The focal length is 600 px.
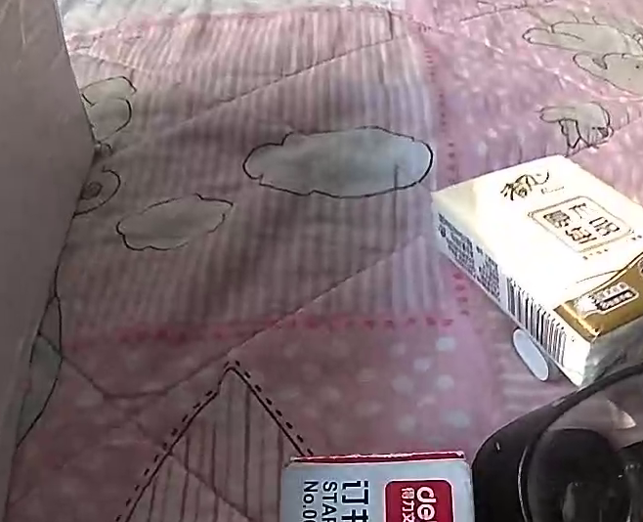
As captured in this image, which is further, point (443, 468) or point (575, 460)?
point (575, 460)

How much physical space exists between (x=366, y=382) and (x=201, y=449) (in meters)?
0.049

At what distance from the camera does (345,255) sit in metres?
0.194

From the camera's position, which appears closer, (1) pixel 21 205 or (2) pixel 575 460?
(2) pixel 575 460

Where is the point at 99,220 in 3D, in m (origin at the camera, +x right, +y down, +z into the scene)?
(-0.081, -0.018, 0.212)

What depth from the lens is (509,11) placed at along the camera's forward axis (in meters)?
0.328

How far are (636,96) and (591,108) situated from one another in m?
0.037

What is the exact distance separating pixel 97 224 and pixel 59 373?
0.207ft

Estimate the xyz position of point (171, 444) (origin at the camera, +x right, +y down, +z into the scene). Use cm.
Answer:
(-4.1, 4.7, 15.2)

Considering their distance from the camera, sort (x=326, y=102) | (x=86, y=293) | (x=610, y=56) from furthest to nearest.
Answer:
(x=610, y=56)
(x=326, y=102)
(x=86, y=293)

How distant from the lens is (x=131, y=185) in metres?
0.224

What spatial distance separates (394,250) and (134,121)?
0.135 metres

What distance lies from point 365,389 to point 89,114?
19.0cm

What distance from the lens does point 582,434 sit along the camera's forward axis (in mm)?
139

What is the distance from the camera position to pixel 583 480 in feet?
0.435

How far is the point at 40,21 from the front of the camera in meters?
0.169

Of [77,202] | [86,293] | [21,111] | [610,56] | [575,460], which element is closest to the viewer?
[575,460]

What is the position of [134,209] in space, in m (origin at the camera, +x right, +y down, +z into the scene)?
(-0.068, -0.021, 0.215)

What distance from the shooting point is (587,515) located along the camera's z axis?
128mm

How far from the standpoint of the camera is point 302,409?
0.517 feet

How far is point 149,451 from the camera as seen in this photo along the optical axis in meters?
0.151

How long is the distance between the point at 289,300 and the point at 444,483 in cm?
8.9

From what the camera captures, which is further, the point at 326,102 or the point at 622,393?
the point at 326,102
